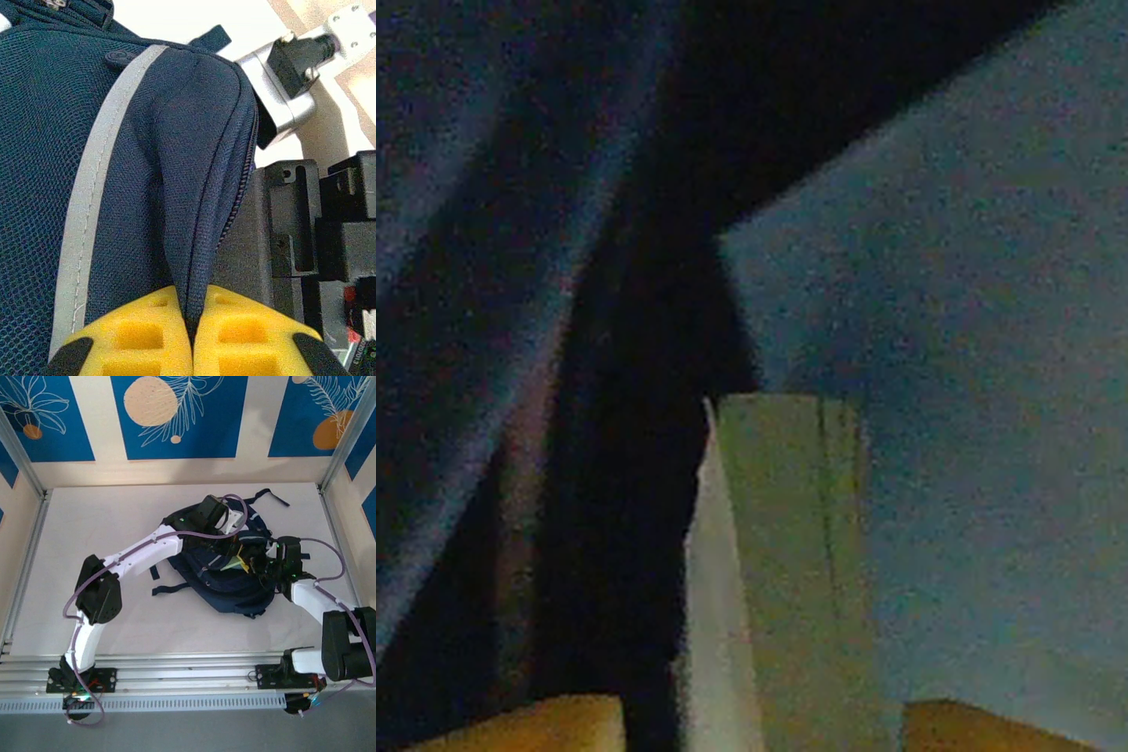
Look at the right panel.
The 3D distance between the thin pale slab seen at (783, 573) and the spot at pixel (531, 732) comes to 2.2cm.
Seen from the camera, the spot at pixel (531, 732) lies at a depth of 8.4cm.
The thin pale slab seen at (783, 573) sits 9.1cm from the camera.
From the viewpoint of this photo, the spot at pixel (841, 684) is 8.9cm away.
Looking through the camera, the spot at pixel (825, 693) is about 8.9cm away.
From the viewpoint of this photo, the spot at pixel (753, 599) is 9.0cm away.
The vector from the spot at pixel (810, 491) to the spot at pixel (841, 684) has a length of 1.5cm.
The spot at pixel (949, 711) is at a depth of 8.7cm.
